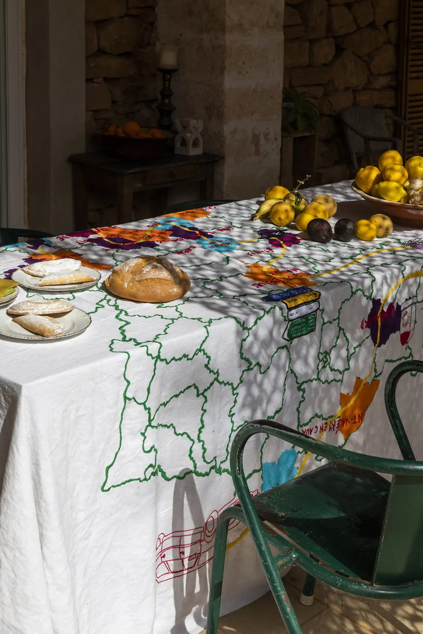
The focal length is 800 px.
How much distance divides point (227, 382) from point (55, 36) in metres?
3.07

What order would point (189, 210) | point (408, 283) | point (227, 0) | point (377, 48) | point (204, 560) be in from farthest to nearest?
point (377, 48), point (227, 0), point (189, 210), point (408, 283), point (204, 560)

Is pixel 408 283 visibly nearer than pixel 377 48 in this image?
Yes

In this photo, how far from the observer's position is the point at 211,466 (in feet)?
6.23

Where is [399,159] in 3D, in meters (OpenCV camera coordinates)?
(0.66, -0.55, 2.78)

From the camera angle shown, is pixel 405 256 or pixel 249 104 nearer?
pixel 405 256

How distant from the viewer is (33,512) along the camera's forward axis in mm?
1544

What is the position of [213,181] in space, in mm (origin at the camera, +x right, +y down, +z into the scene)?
(12, -809, 4742)

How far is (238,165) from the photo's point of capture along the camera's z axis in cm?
475

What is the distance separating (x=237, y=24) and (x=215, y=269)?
2.66m

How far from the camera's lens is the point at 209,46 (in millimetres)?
4504

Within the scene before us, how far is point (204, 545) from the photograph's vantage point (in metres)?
1.96

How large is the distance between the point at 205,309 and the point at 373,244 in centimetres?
84

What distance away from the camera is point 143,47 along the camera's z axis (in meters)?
4.86

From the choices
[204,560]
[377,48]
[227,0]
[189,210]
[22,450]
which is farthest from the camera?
[377,48]

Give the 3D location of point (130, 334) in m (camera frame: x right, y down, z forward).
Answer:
(-0.18, 0.04, 1.74)

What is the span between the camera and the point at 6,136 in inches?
174

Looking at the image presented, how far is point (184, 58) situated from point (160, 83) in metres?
0.36

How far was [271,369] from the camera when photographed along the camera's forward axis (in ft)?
6.47

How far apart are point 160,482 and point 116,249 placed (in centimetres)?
85

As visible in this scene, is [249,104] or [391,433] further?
[249,104]

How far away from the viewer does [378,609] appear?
86.7 inches

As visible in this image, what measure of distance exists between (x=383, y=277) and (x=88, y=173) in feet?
8.68
